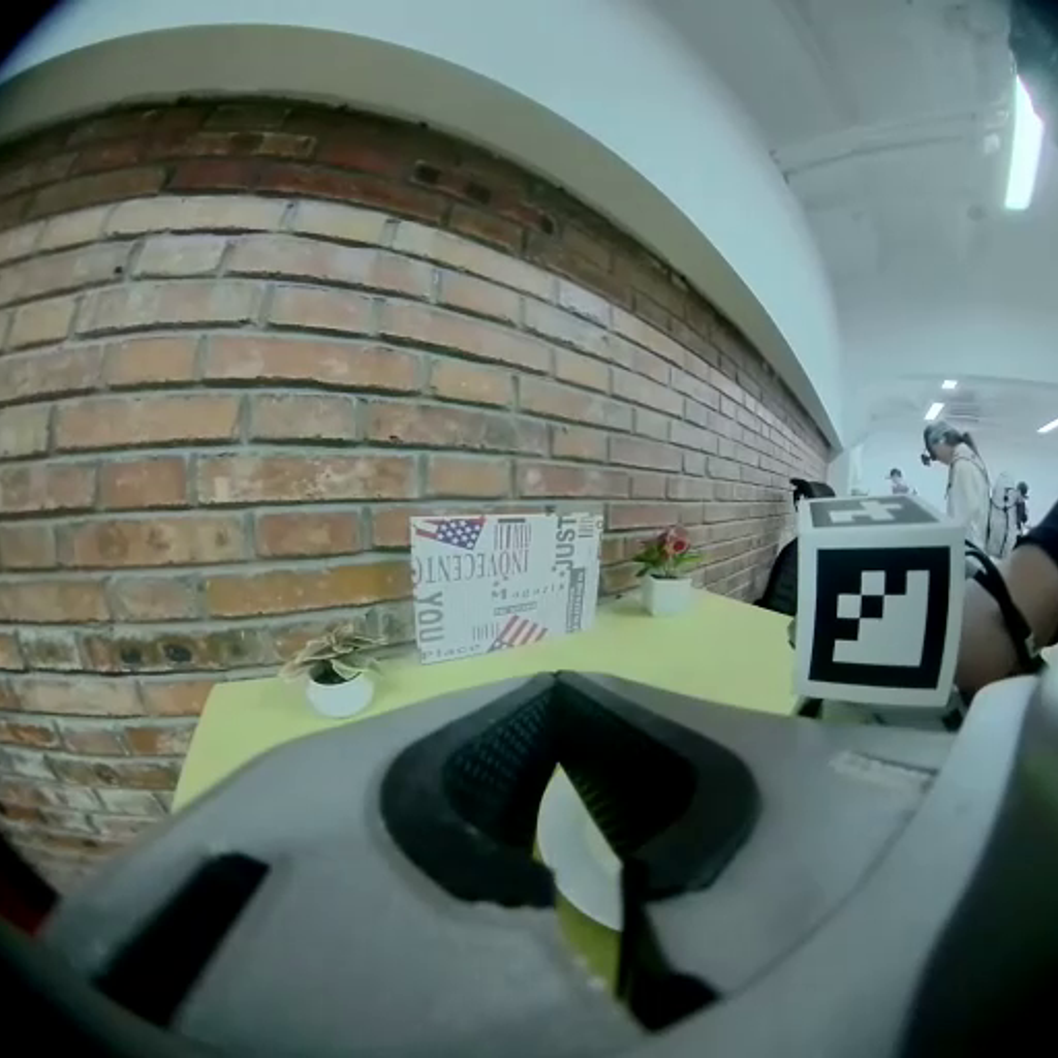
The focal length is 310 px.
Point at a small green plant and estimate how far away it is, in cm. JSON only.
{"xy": [668, 556], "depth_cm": 48.0}
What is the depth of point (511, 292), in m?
0.37
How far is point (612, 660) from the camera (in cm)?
36.8
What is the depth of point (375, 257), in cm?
26.3
